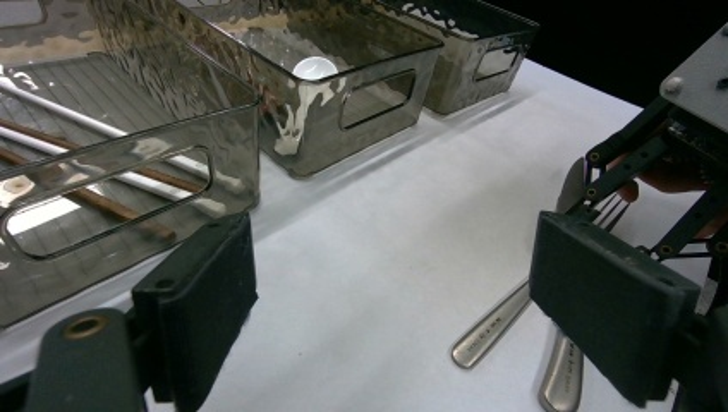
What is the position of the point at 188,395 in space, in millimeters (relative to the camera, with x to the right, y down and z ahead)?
(-33, 35, 69)

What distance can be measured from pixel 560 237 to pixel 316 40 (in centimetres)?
40.1

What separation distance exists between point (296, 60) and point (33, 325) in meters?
0.34

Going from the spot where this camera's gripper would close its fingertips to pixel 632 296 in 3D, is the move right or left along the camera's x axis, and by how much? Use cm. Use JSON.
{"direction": "right", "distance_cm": 4.0}

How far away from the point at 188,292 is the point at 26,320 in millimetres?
162

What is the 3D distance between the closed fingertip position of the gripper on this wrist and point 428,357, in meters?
0.10

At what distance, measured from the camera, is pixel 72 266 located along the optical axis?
16.9 cm

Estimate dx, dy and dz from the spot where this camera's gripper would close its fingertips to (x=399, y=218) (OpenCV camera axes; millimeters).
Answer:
(15, 1, 144)

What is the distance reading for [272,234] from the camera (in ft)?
0.75

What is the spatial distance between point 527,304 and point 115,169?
0.740 ft

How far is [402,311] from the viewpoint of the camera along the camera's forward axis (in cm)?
20.4

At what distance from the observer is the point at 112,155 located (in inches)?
5.97

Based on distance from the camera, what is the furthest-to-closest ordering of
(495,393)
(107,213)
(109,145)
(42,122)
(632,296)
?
(42,122)
(107,213)
(495,393)
(109,145)
(632,296)

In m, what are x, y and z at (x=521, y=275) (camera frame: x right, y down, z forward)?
(0.101, 0.045, 0.238)

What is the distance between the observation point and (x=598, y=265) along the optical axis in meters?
0.08

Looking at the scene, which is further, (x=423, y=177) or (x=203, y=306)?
(x=423, y=177)

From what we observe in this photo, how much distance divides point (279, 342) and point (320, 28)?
1.157 feet

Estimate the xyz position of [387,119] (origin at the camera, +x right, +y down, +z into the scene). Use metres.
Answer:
(0.019, -0.071, 0.305)

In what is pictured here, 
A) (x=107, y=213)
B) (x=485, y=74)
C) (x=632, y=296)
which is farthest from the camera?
(x=485, y=74)

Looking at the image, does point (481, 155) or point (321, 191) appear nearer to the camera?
point (321, 191)

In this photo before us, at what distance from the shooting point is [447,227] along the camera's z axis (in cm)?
25.9

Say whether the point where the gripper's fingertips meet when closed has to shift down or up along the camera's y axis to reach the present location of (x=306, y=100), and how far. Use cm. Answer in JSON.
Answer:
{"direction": "up", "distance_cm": 7.1}

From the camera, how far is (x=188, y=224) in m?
0.20

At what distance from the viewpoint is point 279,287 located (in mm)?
202

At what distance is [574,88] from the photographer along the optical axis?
496 millimetres

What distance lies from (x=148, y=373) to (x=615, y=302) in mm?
88
